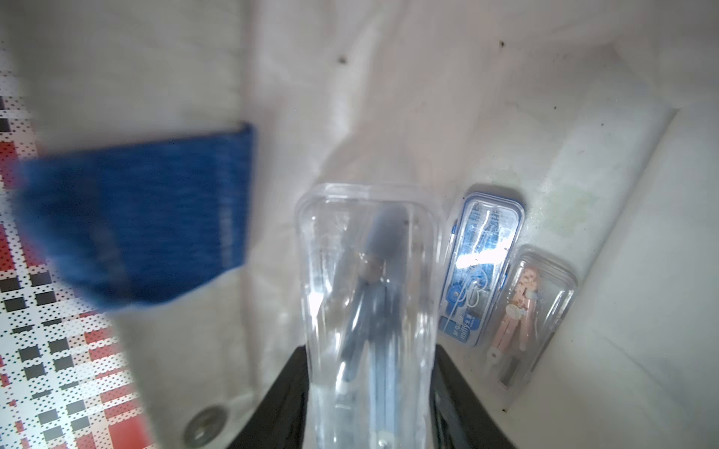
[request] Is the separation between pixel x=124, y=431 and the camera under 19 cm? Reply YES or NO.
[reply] NO.
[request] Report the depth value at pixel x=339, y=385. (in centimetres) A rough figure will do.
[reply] 9 cm.
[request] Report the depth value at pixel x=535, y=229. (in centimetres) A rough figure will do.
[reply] 22 cm.
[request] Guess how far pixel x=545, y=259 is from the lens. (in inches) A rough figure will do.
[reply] 9 in.
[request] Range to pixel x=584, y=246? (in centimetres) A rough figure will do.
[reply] 19 cm.
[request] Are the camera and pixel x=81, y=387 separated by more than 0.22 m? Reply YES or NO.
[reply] YES.
